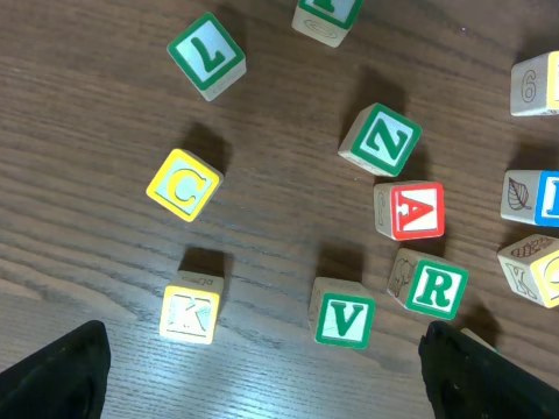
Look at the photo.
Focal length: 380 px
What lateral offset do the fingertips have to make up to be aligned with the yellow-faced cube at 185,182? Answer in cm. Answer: left 4cm
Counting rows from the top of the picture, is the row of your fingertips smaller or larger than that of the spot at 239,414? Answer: smaller
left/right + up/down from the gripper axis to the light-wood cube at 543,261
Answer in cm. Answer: right 16cm, then down 5cm
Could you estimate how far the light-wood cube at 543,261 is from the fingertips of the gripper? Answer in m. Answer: 0.19m
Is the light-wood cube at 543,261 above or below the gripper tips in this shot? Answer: above
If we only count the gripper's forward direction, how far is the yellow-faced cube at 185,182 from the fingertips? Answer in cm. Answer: 12cm
